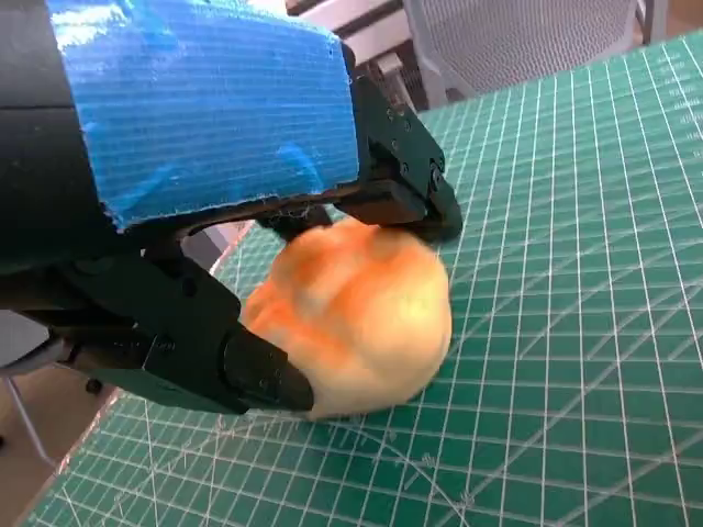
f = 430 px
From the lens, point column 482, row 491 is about 11 cm away.
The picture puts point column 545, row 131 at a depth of 23 cm.
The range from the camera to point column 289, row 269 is 15 cm.
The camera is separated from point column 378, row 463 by 13 cm.
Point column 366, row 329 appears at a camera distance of 13 cm.
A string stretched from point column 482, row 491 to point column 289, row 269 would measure 9 cm.
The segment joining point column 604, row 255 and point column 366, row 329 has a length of 9 cm.
